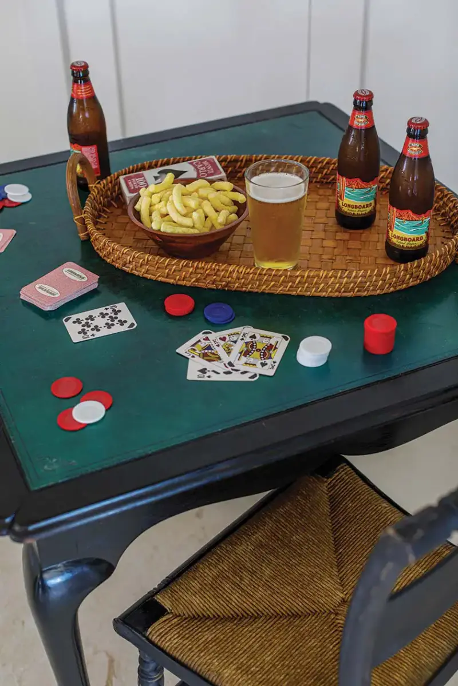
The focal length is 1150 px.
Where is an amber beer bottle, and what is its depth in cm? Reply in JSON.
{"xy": [411, 196], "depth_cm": 155.6}
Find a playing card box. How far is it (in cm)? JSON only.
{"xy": [177, 171], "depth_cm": 177.1}
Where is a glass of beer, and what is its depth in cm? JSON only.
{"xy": [276, 210], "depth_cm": 154.1}
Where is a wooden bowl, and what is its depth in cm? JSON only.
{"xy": [189, 239], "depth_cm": 157.5}
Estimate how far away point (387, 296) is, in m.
1.556
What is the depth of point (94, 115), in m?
1.760
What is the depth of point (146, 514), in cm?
134.2
